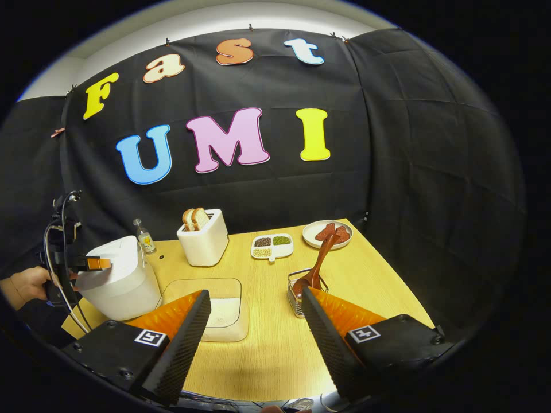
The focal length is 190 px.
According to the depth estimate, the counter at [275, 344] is 298 mm from the camera.
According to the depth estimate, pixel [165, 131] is 703 mm from the camera.
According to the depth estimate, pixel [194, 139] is 752 mm from the camera.
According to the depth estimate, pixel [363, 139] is 888 mm from the camera.
